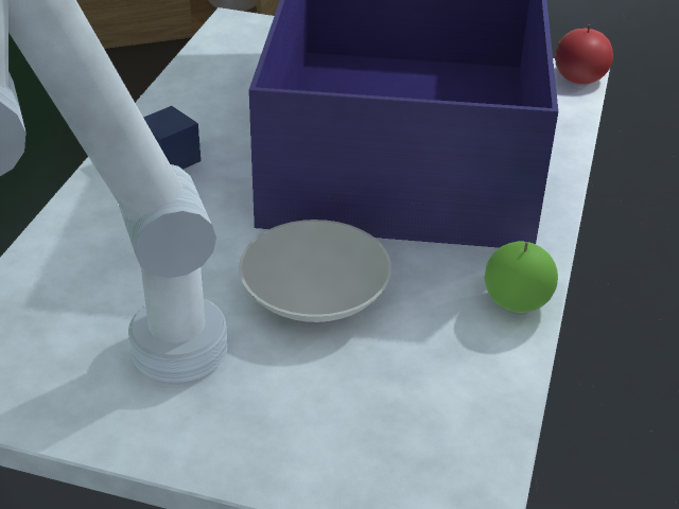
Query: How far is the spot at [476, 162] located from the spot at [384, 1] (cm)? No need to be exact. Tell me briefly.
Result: Just about 41 centimetres.
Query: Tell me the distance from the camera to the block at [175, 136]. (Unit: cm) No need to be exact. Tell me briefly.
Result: Approximately 119 centimetres.
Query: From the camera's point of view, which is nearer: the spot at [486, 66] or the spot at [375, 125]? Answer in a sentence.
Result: That would be the spot at [375, 125].
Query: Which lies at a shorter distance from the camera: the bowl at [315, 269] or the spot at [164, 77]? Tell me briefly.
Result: The bowl at [315, 269], by the look of it.
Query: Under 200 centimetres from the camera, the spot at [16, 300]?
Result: yes
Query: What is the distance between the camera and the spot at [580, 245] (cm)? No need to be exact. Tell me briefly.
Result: Approximately 236 centimetres.
